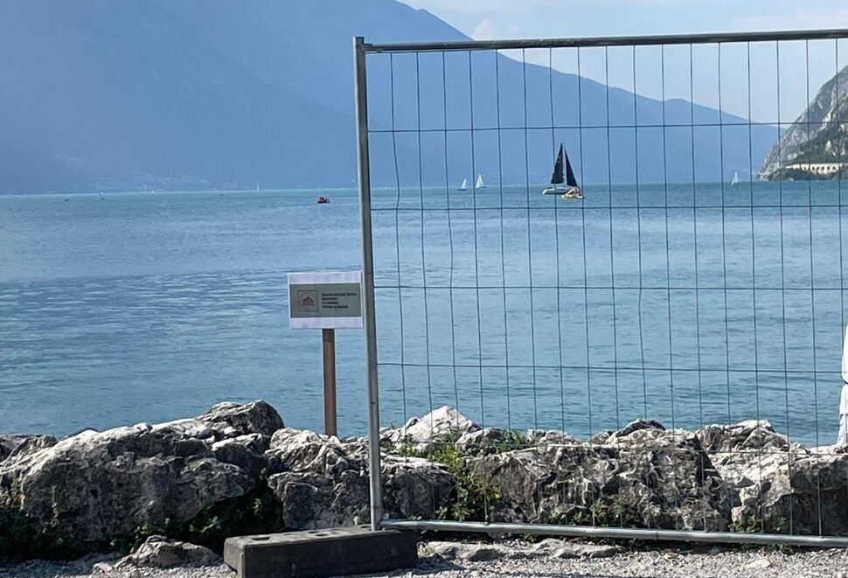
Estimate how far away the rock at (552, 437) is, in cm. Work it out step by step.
Opposite edges: (527, 437), (574, 437)
Real span ≈ 29.0 cm
Span in the image = 574 − 527 = 47 px
Focal length ≈ 1390 px
Depth = focal length × real span / span in the image = 1390 × 29.0 / 47 = 857.7 cm
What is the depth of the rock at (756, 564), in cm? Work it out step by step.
Opposite edges: (745, 565), (771, 565)
Real span ≈ 12.2 cm
Span in the image = 771 − 745 = 26 px
Depth = focal length × real span / span in the image = 1390 × 12.2 / 26 = 652.2 cm
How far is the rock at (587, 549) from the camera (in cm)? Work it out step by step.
Opposite edges: (552, 552), (622, 551)
Real span ≈ 35.1 cm
Span in the image = √((622 − 552)² + (552 − 551)²) = 70 px
Depth = focal length × real span / span in the image = 1390 × 35.1 / 70 = 697.0 cm
